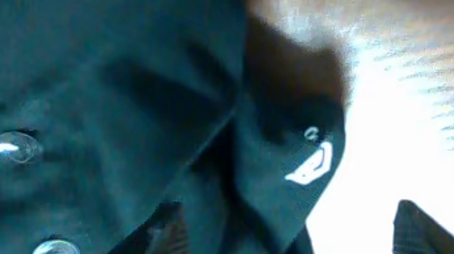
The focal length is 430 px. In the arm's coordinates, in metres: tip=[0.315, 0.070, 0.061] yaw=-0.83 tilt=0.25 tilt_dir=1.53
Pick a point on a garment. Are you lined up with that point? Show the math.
Garment: at (76, 121)
Going straight down, the gripper lands at: (313, 152)
Offset right in the image ≈ -0.073 m
Offset up in the image ≈ 0.012 m
Image right, in the arm's axes = (cos(yaw), sin(yaw)) = (cos(-0.83), sin(-0.83)) = (0.675, -0.738)
Image up, in the arm's axes = (-sin(yaw), cos(yaw)) = (0.738, 0.675)
Move = offset right × image right + offset up × image up = -0.073 × (0.675, -0.738) + 0.012 × (0.738, 0.675) = (-0.040, 0.062) m
New position = tip + move = (0.315, 0.070) + (-0.040, 0.062) = (0.275, 0.132) m
Distance to move = √((-0.040)² + 0.062²) = 0.074 m
Lined up (within 0.02 m)? 0.074 ≥ 0.02, so no
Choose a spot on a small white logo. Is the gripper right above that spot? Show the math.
Small white logo: at (315, 166)
Going straight down, the gripper lands at: (313, 152)
Offset right in the image ≈ 0.000 m
Offset up in the image ≈ -0.006 m
Image right, in the arm's axes = (cos(yaw), sin(yaw)) = (cos(-0.83), sin(-0.83)) = (0.675, -0.738)
Image up, in the arm's axes = (-sin(yaw), cos(yaw)) = (0.738, 0.675)
Move = offset right × image right + offset up × image up = 0.000 × (0.675, -0.738) + (-0.006) × (0.738, 0.675) = (-0.004, -0.004) m
New position = tip + move = (0.315, 0.070) + (-0.004, -0.004) = (0.311, 0.066) m
Distance to move = √((-0.004)² + (-0.004)²) = 0.006 m
Lined up (within 0.02 m)? 0.006 < 0.02, so yes
